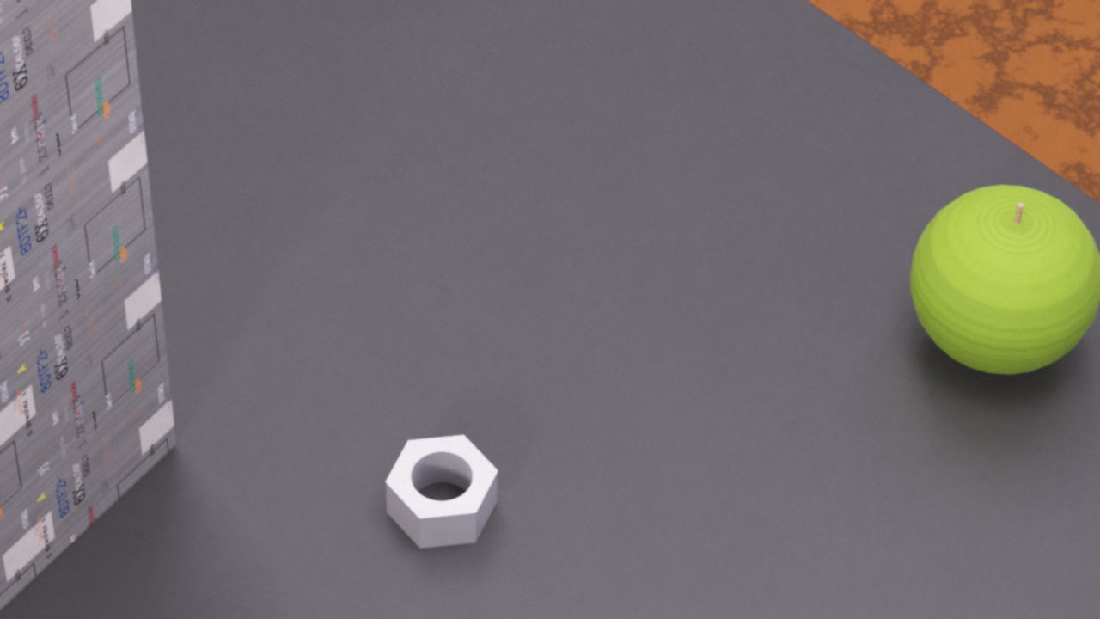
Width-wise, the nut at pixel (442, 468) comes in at 0.04 meters.
